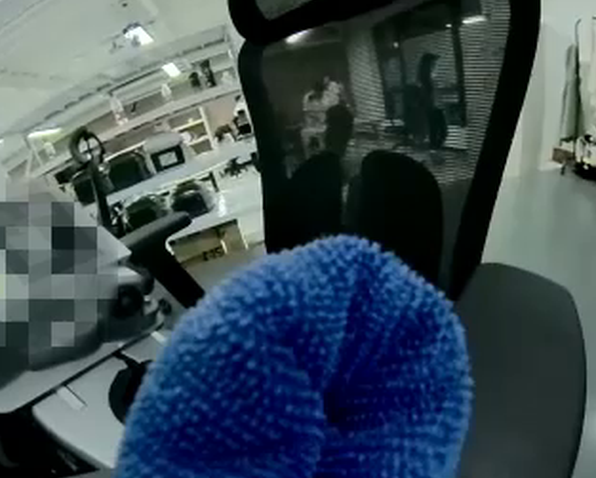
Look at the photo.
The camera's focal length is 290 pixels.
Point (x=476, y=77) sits 0.3 m from the camera.
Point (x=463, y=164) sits 0.4 m from the camera.
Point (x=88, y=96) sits 2.1 m from the camera.
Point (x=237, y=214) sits 2.1 m from the camera.
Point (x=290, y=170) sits 0.5 m from the camera.
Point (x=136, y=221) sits 2.2 m from the camera.
